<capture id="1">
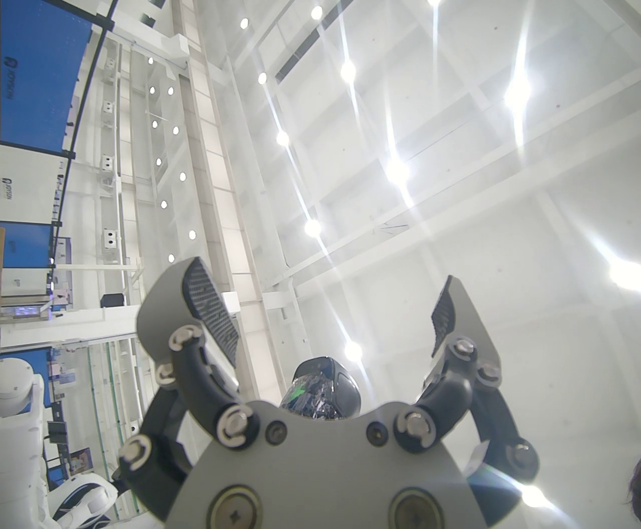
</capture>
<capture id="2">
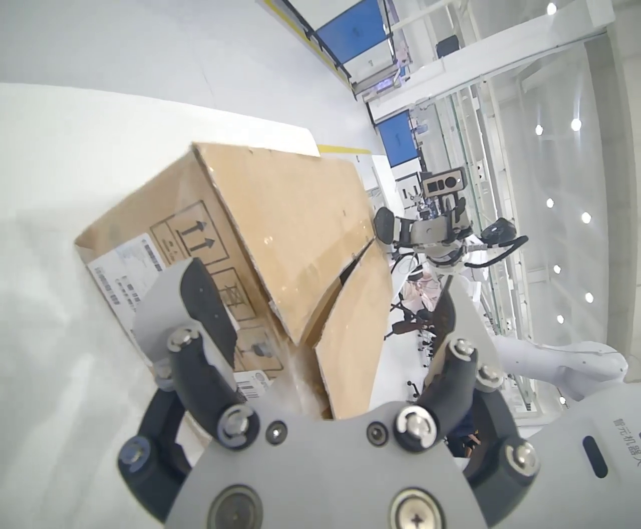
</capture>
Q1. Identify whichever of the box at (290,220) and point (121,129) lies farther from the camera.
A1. point (121,129)

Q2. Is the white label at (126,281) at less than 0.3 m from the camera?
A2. yes

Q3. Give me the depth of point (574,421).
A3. 0.38 m

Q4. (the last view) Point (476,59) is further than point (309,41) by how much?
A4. 1.28 m

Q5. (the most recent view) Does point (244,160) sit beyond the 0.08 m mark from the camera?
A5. yes

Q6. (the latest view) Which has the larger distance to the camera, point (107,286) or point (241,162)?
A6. point (107,286)

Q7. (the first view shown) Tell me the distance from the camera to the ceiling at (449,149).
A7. 4.27 m

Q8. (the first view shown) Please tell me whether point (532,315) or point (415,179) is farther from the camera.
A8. point (415,179)

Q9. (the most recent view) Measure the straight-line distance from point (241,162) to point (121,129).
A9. 0.20 m

